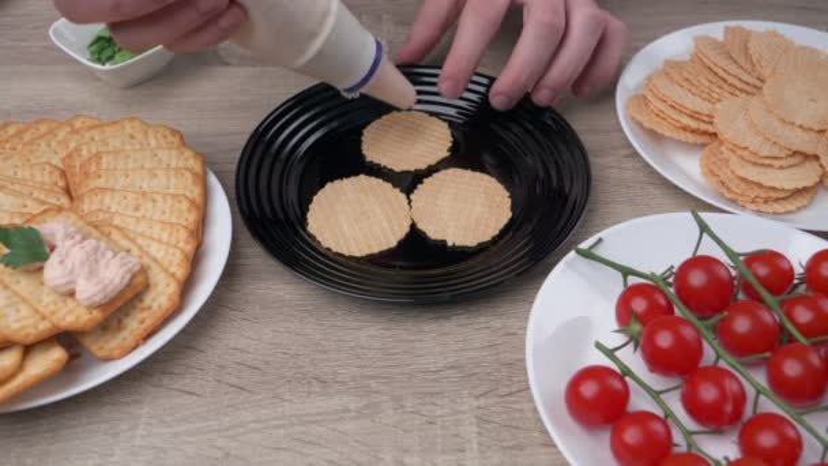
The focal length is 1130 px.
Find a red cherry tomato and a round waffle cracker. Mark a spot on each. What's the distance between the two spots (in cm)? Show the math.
Red cherry tomato: pixel (797, 374), depth ≈ 50.5 cm
Round waffle cracker: pixel (358, 215), depth ≈ 62.2 cm
Gap in the image plane ≈ 21.5 cm
Depth gap = 62.2 − 50.5 = 11.7 cm
Distance = √(gap in the image plane² + depth gap²) = √(21.5² + 11.7²) = 24.5 cm
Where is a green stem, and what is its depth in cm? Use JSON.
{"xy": [749, 277], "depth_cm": 52.5}
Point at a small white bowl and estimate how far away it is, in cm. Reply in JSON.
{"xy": [109, 72], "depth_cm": 69.0}
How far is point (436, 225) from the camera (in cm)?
62.1
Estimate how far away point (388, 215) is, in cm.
62.6
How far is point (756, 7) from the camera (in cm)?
77.7
